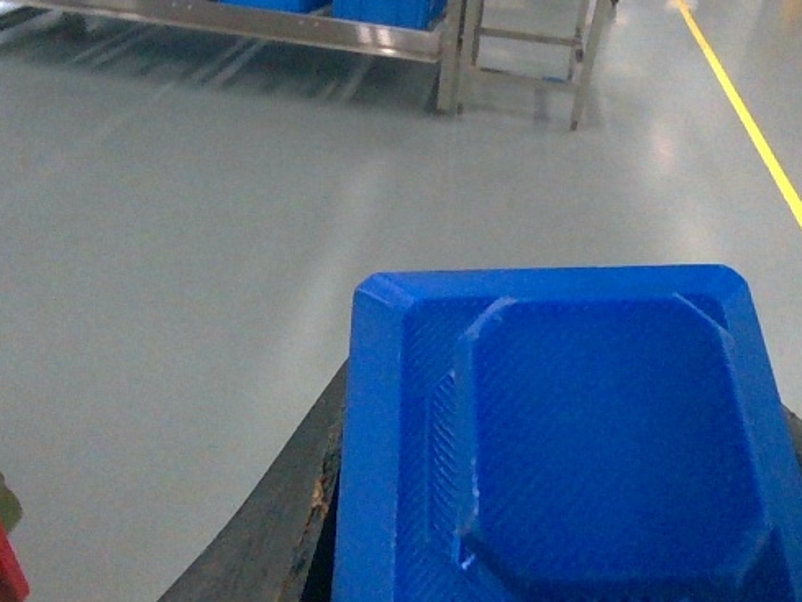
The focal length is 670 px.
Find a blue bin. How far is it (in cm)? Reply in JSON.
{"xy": [569, 433], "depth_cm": 6.4}
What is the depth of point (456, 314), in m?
0.07
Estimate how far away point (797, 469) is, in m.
0.07
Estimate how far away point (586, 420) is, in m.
0.07
